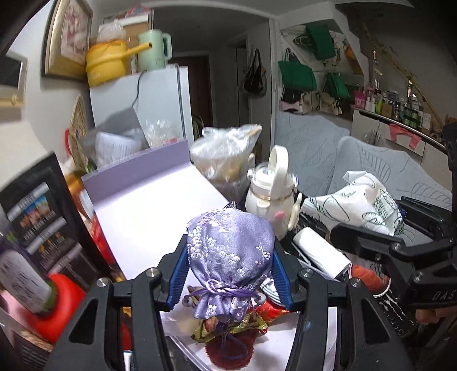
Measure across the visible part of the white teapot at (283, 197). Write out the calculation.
Physical span: about 12.2 cm
Edges: (255, 167), (299, 214)
Span in pixels = sqrt((299 - 255)^2 + (214 - 167)^2) = 64 px
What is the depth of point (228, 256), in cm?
9.0
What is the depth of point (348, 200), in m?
0.10
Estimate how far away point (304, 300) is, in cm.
6.1
